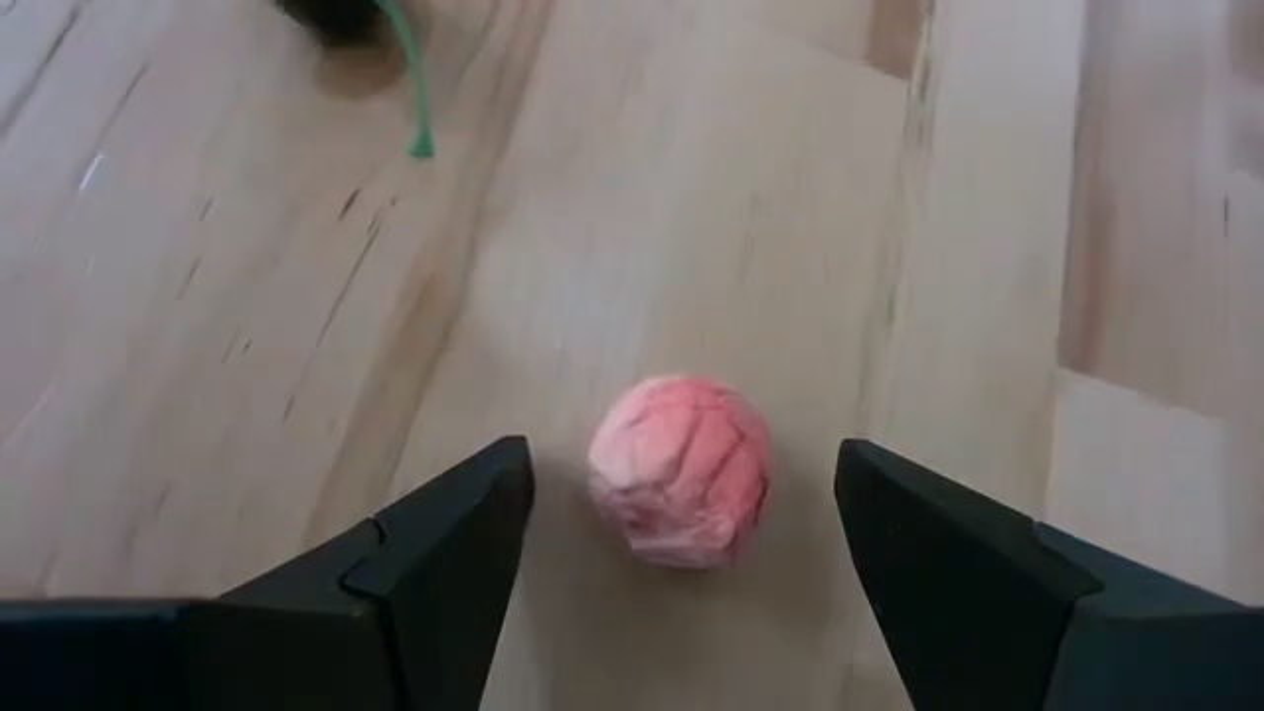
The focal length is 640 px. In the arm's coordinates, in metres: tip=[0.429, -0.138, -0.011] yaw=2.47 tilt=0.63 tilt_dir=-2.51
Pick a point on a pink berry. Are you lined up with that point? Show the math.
Pink berry: at (682, 471)
Where the gripper would land, going straight down: (695, 472)
Gap right in the picture ≈ -0.008 m
Gap up in the picture ≈ -0.003 m
Picture right, in the arm's axes = (cos(yaw), sin(yaw)) = (cos(2.47), sin(2.47)) = (-0.783, 0.622)
Picture up, in the arm's axes = (-sin(yaw), cos(yaw)) = (-0.622, -0.783)
Move = gap right × picture right + gap up × picture up = -0.008 × (-0.783, 0.622) + (-0.003) × (-0.622, -0.783) = (0.008, -0.003) m
Goal = tip + move = (0.429, -0.138) + (0.008, -0.003) = (0.437, -0.141) m
Length of the move = √(0.008² + (-0.003)²) = 0.009 m
Lined up (within 0.02 m)? 0.009 < 0.02, so yes
